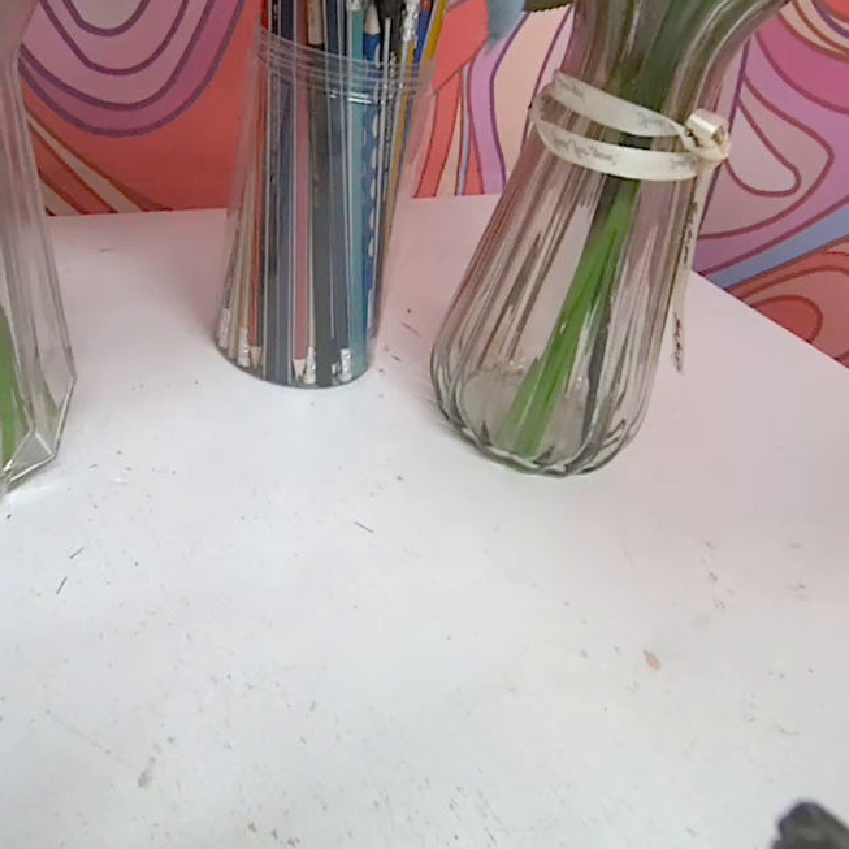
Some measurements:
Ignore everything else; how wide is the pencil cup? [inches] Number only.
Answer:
2.9
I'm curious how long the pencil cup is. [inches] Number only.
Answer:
5.7
